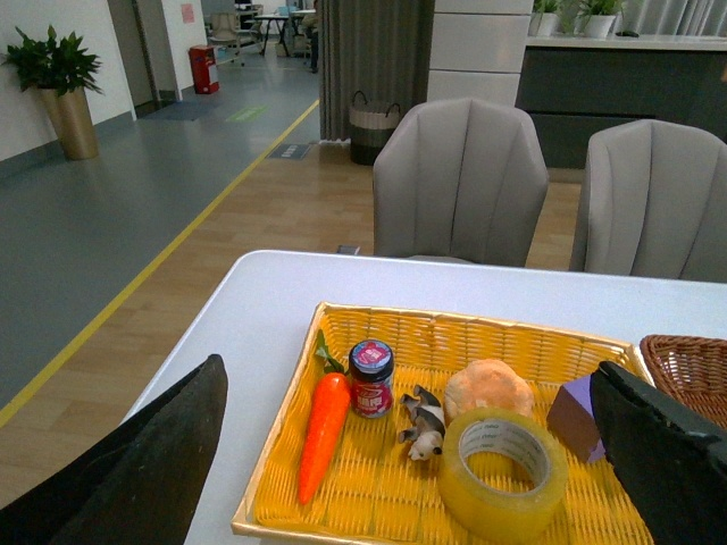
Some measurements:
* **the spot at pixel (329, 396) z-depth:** 48 cm
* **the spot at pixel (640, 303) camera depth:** 73 cm
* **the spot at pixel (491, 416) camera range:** 44 cm
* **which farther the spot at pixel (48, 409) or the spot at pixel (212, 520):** The spot at pixel (48, 409)
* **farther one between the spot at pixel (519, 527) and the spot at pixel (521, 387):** The spot at pixel (521, 387)
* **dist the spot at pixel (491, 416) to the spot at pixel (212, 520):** 28 cm
